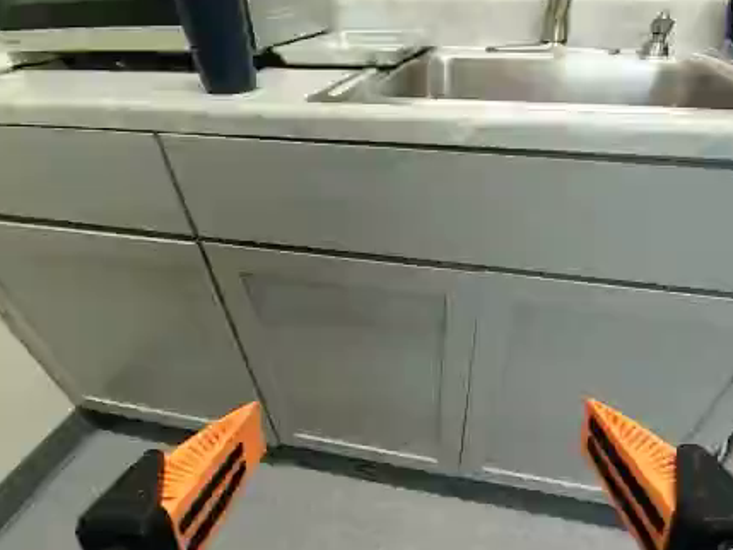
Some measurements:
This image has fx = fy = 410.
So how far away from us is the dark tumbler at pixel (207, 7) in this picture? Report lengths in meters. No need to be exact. 0.56 m
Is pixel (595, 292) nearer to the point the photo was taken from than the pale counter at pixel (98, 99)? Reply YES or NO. YES
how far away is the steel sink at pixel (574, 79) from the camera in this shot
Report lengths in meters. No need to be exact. 0.80 m
